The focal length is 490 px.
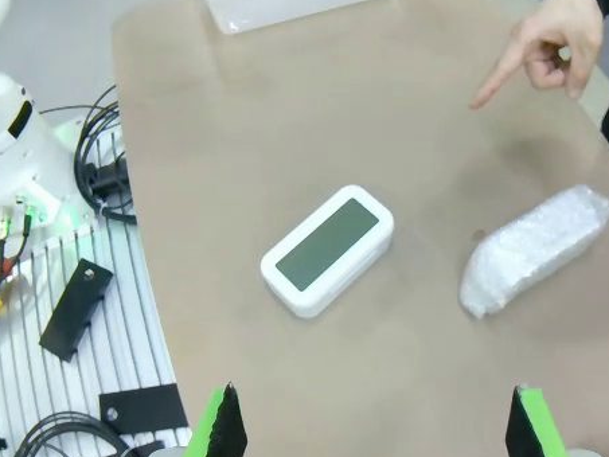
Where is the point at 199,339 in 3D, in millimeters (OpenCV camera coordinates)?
(-110, 114, 492)

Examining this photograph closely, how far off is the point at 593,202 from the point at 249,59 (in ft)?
1.593

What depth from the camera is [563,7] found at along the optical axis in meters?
0.384

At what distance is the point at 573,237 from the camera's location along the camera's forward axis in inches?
16.55

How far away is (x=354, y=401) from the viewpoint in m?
0.449

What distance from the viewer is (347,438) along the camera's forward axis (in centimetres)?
43.3

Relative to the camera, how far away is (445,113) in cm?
59.1

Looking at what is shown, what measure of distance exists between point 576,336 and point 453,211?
0.636ft

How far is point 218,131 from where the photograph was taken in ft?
2.005

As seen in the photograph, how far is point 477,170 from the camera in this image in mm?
550

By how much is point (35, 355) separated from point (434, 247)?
1.953ft

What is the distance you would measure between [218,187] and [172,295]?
138mm

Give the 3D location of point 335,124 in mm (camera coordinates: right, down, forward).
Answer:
(37, -130, 597)

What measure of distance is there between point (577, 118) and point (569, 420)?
39.2 cm

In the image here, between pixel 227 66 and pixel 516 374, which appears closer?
pixel 516 374

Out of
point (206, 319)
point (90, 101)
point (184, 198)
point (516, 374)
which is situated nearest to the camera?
point (516, 374)

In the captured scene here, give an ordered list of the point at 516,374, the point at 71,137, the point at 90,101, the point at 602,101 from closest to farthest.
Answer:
the point at 516,374, the point at 71,137, the point at 602,101, the point at 90,101

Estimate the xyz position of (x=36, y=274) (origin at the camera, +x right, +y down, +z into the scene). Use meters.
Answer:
(-0.435, 0.068, 0.710)

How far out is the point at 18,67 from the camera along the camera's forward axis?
210.9 cm

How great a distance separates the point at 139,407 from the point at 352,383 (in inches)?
12.28

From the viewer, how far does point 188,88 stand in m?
0.653

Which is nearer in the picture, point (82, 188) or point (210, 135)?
point (210, 135)

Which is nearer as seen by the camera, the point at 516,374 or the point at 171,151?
the point at 516,374
